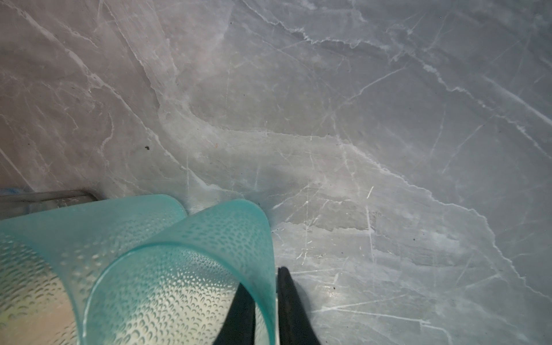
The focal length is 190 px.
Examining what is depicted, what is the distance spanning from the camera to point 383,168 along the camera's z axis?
0.573ft

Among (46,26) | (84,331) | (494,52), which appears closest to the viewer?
(84,331)

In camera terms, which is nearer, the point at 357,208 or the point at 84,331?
the point at 84,331

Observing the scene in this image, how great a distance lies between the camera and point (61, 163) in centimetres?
20.1

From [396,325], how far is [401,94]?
20.1 cm

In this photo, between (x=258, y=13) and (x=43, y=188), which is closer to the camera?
(x=258, y=13)

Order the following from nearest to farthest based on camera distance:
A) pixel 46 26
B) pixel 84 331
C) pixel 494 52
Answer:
pixel 84 331 → pixel 494 52 → pixel 46 26

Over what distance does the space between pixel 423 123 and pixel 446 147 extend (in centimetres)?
2.9

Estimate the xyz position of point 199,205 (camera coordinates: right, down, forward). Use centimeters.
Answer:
(-6.9, 3.6, 19.2)

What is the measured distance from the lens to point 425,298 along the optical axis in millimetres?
180

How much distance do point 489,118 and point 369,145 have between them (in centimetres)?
10.0

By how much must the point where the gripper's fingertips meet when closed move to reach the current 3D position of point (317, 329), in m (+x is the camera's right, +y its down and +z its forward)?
(0.048, 0.099, 0.096)

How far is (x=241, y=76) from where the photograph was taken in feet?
0.588

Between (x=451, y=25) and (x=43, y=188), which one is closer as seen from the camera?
(x=451, y=25)

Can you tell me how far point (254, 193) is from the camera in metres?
0.186

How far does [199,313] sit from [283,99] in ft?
0.541

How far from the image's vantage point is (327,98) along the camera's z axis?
0.572ft

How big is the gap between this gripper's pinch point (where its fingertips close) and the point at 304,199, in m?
0.097

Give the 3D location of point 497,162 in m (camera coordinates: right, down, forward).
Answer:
(0.196, -0.003, 0.166)

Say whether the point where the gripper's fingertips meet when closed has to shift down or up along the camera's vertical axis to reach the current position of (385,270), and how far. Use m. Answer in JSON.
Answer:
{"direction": "down", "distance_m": 0.041}

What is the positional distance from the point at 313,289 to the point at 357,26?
9.04 inches

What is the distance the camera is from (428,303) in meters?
0.180

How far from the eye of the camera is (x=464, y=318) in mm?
178

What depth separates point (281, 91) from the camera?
0.177m

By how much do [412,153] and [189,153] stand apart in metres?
0.206

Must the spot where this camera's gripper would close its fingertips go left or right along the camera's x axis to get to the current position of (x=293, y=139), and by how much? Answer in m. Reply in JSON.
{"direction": "right", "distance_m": 0.023}

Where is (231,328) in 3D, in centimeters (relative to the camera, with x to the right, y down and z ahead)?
(-1.2, 4.8, 6.1)
